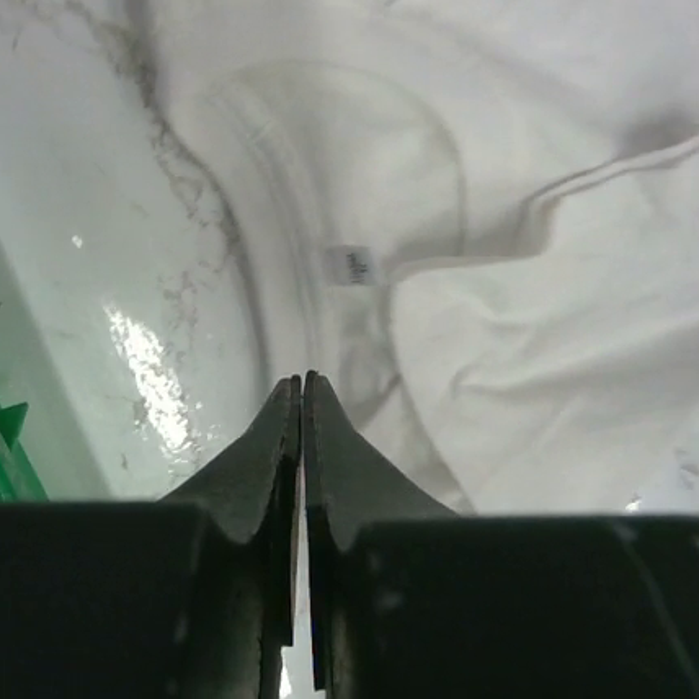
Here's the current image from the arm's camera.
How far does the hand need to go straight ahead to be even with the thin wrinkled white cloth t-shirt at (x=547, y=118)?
12.1 cm
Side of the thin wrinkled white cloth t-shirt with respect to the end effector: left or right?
Right
